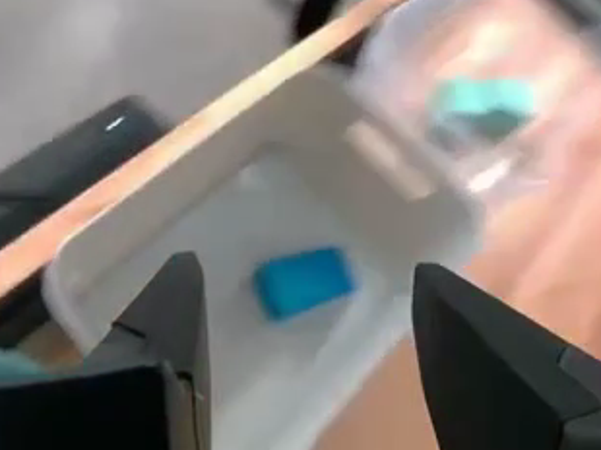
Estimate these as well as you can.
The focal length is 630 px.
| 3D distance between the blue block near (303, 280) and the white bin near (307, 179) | 74 mm |
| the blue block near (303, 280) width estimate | 30 mm |
